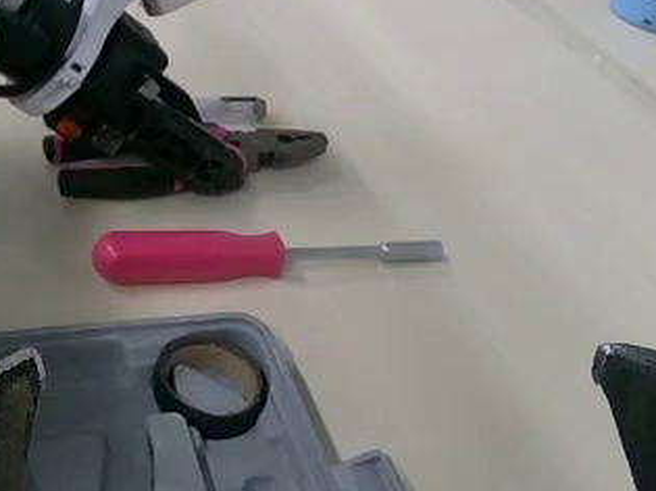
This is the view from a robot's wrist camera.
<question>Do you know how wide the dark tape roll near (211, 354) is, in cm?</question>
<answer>around 4.5 cm</answer>
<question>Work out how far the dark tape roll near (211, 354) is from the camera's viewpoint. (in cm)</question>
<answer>around 32.4 cm</answer>
